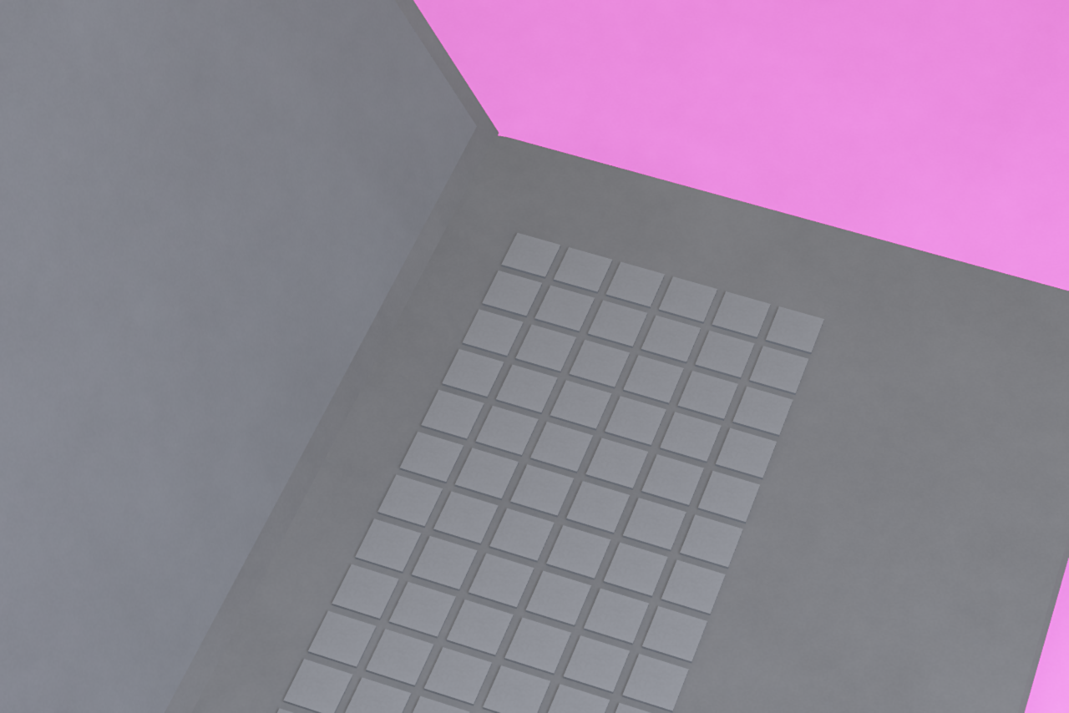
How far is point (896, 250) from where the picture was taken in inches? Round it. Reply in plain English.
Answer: About 37 in from the camera.
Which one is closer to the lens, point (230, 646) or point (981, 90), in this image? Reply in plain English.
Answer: The closer one is point (230, 646).
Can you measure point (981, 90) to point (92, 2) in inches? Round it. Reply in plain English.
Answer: They're about 14 in apart.
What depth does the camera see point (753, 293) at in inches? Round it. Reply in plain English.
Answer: Estimated at 36 in.
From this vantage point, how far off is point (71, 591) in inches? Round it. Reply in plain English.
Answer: It's 30 in away.
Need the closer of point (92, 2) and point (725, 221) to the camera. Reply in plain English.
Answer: Point (92, 2) is nearer.
